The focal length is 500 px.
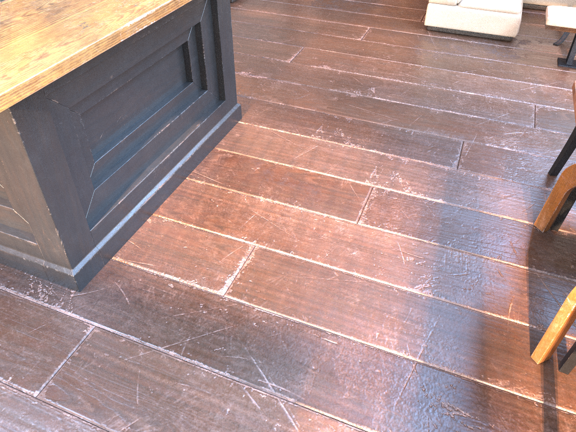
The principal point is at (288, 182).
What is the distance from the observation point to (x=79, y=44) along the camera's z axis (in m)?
1.68

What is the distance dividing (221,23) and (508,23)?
104 inches

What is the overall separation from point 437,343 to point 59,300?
1538mm

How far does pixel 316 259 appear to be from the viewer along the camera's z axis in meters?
2.26

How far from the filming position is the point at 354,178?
2.73 m

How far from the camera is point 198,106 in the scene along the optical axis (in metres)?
2.80

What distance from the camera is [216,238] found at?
2363 mm

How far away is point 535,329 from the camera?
1.96 metres

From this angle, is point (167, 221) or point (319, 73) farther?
point (319, 73)

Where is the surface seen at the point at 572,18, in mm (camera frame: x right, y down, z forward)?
(2058, -1186, 3595)

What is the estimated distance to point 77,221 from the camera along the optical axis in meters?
2.02

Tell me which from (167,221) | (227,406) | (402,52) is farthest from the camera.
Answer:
(402,52)

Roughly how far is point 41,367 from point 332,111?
223 centimetres

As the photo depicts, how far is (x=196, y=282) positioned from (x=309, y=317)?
51cm

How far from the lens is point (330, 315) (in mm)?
2016

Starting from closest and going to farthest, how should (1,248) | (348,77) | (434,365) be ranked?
(434,365)
(1,248)
(348,77)

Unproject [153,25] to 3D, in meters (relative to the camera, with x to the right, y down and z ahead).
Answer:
(-0.59, -0.69, 2.18)

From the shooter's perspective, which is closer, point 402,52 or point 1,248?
point 1,248

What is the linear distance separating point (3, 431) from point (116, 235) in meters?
0.86

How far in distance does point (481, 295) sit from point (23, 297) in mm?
1924

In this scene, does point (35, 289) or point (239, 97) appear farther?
point (239, 97)

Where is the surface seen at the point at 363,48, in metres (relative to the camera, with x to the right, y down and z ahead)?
(0.63, -1.11, 4.13)

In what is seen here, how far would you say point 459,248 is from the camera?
2314 millimetres
